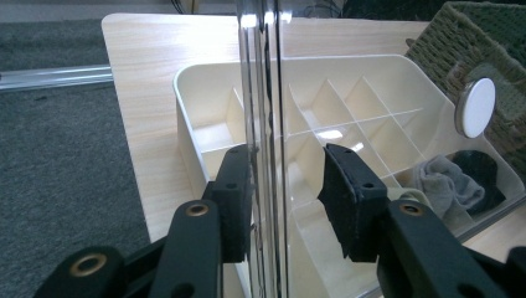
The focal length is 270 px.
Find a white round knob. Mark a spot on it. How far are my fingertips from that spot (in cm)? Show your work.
Where the fingertips would meet: pixel (286, 166), depth ≈ 11.4 cm
White round knob: pixel (478, 107), depth ≈ 22.3 cm
Forward = object depth - fingertip depth = 22.3 - 11.4 = 10.9 cm
Right of the fingertips ≈ 17.0 cm
Down from the fingertips ≈ -4.2 cm
Distance = √(forward² + right² + down²) = √(10.9² + 17.0² + (-4.2)²) = 20.6 cm
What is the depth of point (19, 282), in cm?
65.7
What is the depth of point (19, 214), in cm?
72.9
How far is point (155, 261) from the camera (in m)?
0.065
